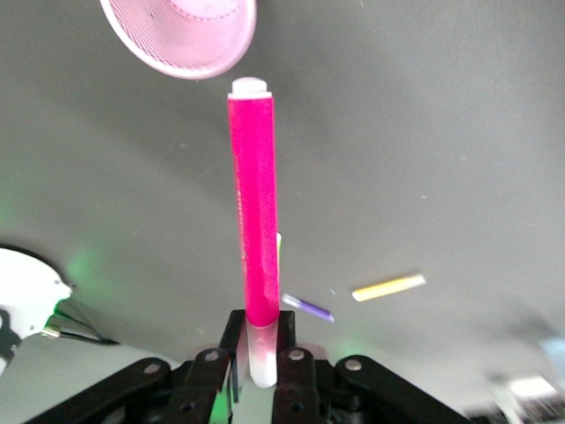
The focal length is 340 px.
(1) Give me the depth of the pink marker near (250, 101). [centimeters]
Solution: 10.6
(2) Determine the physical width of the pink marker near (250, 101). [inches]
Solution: 0.5
